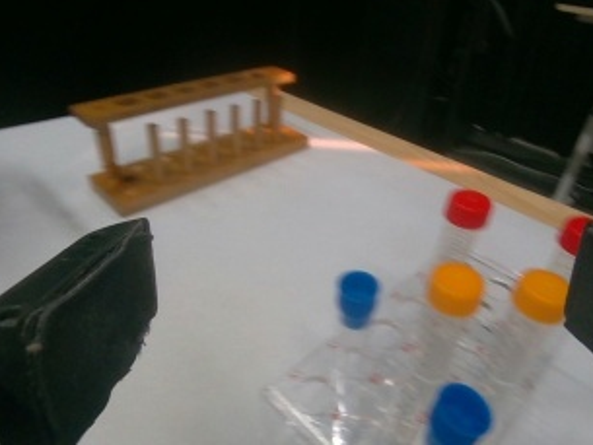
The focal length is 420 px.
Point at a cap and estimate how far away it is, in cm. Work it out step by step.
Location: (541, 292)
Edge pixels: (535, 320), (544, 270)
Apparent size = √((544 - 535)² + (320 - 270)²) = 51 px
Actual size ≈ 2.0 cm
Distance from the camera = focal length × actual size / apparent size = 420 × 2.0 / 51 = 16.5 cm
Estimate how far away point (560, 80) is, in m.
1.917
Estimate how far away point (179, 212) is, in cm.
39.1
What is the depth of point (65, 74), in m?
1.001
